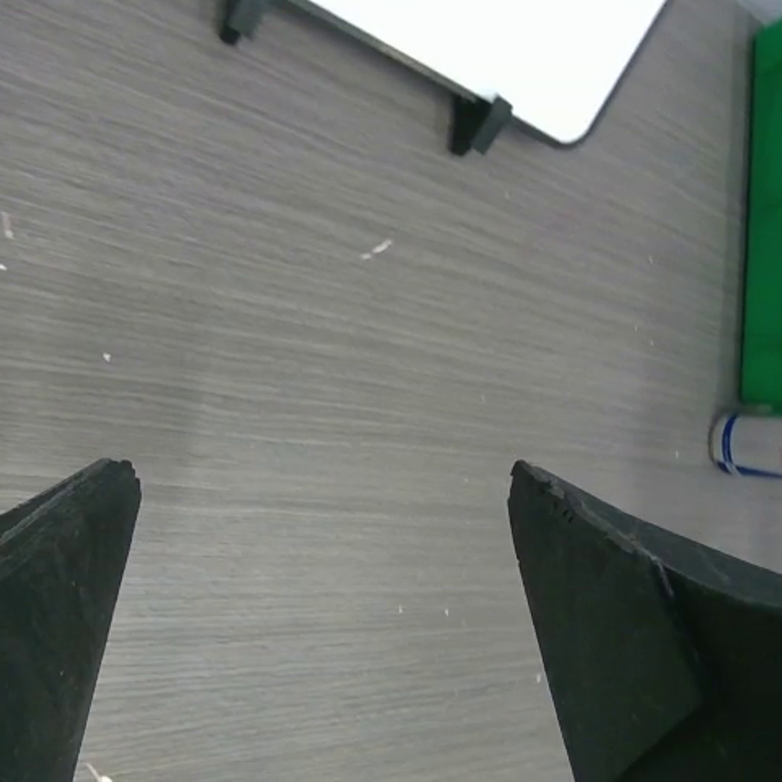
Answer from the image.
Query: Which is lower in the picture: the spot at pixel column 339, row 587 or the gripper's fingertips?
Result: The spot at pixel column 339, row 587 is lower in the picture.
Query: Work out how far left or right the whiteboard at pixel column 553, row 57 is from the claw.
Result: My estimate is 13.0 centimetres right.
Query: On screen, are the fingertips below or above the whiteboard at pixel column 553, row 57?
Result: The fingertips appear below the whiteboard at pixel column 553, row 57 in the frame.
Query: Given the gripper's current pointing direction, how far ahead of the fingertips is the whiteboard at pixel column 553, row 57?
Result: Approx. 29.8 centimetres.
